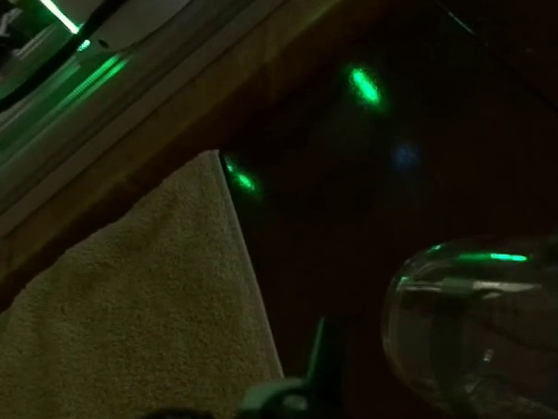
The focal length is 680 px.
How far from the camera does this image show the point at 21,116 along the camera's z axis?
575 mm

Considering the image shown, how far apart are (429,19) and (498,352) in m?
0.27

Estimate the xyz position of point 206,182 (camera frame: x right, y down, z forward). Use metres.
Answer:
(-0.043, -0.016, 0.427)

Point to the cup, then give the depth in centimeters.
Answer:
[534, 320], 15.9 centimeters

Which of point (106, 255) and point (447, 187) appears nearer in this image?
point (447, 187)

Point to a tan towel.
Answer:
[161,320]

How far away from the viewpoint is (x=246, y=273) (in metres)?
0.36

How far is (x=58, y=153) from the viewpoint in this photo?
1.747 feet

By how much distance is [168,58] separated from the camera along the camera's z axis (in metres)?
0.50

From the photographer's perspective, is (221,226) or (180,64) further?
(180,64)

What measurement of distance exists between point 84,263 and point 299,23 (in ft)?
0.68

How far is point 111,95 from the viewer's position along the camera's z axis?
514mm

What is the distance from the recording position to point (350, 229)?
327 mm

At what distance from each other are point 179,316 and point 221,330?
0.04m

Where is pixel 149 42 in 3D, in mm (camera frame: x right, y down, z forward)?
(-88, -116, 505)

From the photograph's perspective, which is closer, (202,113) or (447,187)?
(447,187)

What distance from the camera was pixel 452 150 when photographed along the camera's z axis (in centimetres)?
31.2

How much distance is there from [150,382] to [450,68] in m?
0.22

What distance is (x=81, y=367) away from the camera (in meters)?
0.40
